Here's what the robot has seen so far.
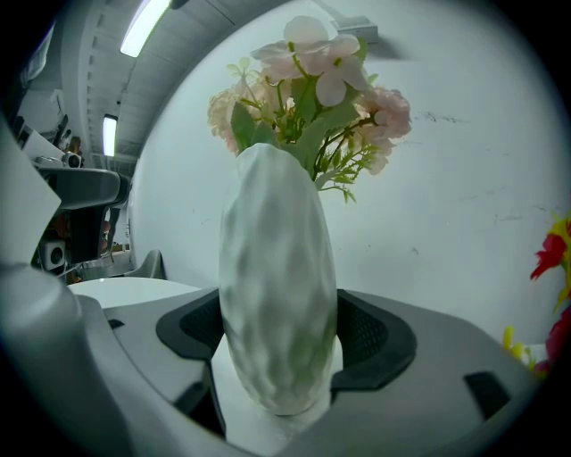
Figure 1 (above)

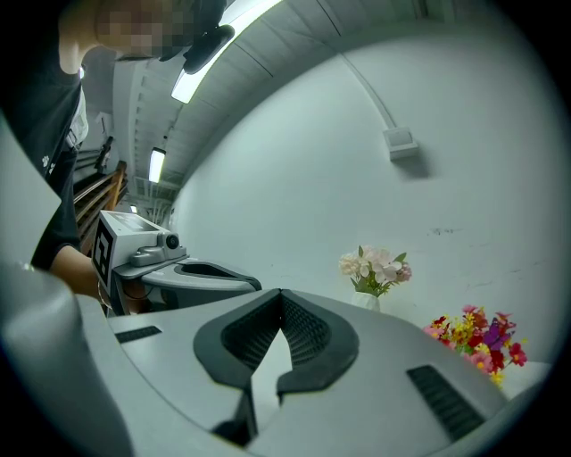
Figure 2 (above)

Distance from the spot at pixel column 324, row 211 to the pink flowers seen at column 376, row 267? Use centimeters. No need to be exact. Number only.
28
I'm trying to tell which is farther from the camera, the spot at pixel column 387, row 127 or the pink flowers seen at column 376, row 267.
spot at pixel column 387, row 127
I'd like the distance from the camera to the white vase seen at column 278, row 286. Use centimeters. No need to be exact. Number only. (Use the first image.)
5
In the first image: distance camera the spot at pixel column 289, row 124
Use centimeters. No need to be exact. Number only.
6
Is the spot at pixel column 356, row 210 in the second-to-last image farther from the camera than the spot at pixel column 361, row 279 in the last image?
no
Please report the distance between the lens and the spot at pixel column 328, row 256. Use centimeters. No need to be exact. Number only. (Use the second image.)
43
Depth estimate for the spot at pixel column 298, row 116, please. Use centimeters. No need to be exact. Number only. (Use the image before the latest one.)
6
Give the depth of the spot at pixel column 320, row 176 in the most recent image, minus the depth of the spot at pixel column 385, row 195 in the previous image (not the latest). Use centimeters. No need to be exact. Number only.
33
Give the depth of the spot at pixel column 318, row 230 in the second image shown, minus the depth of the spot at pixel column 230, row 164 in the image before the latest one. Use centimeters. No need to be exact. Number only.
17
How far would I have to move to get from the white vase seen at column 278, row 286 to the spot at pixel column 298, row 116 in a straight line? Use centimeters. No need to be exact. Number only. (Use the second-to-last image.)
9
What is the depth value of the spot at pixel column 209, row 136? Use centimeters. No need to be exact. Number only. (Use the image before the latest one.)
34
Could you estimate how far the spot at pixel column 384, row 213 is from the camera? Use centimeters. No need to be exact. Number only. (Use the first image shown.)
15
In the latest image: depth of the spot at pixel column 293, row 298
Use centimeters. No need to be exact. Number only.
9
